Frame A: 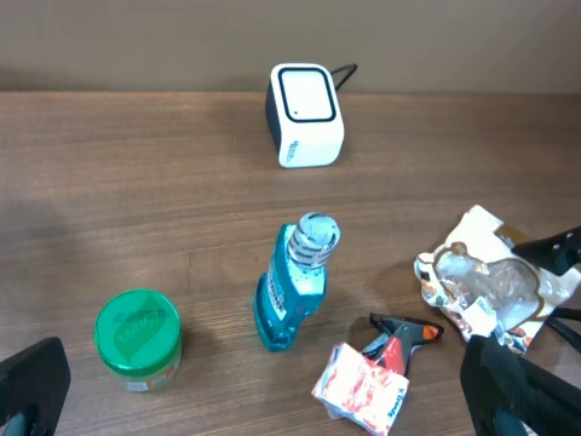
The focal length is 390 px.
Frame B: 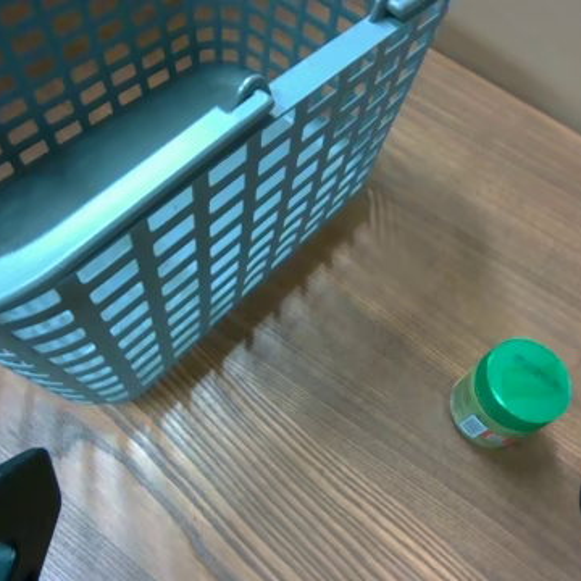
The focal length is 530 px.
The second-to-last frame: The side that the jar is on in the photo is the left.
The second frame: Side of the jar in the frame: right.
